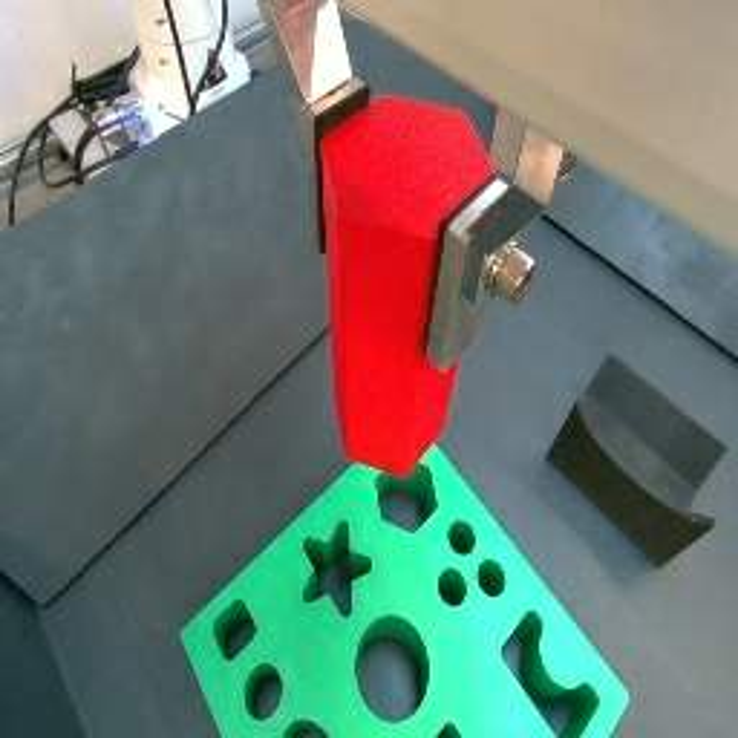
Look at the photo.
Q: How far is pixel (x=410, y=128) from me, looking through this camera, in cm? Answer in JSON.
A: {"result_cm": 13.4}
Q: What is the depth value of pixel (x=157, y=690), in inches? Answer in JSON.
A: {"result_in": 13.9}
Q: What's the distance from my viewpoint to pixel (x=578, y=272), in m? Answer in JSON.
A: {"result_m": 0.560}
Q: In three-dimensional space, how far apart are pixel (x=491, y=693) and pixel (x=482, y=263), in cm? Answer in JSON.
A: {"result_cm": 28.0}
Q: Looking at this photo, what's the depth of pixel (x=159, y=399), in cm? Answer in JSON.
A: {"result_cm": 41.4}
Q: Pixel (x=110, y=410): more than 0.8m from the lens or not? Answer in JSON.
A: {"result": false}
